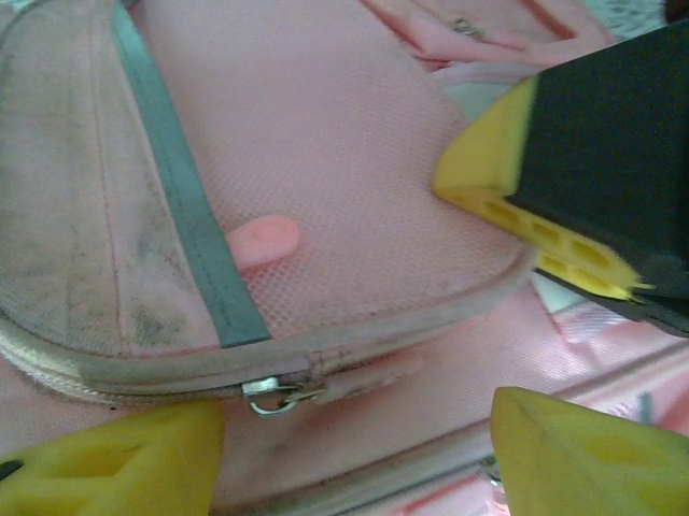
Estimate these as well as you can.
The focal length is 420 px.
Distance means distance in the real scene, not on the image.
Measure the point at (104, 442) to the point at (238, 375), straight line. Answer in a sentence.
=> The point at (104, 442) and the point at (238, 375) sit about 0.026 m from each other.
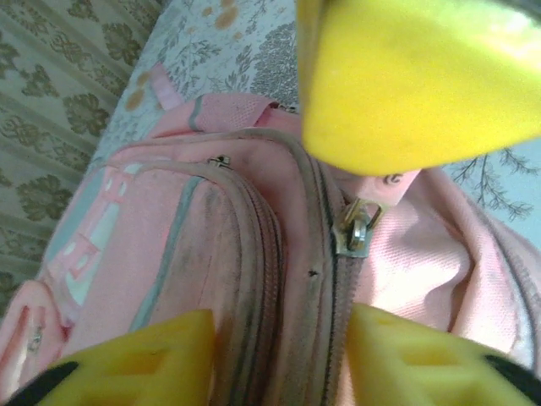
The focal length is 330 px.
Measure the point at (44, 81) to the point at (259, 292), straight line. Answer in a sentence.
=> The point at (44, 81) and the point at (259, 292) sit about 0.517 m from each other.
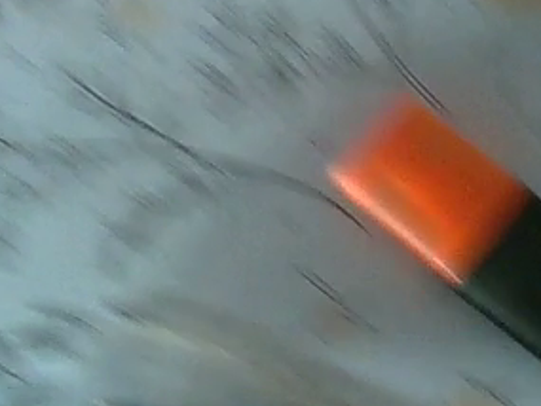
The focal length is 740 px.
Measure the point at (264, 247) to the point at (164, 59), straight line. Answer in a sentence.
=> The point at (264, 247) and the point at (164, 59) sit about 0.051 m from each other.
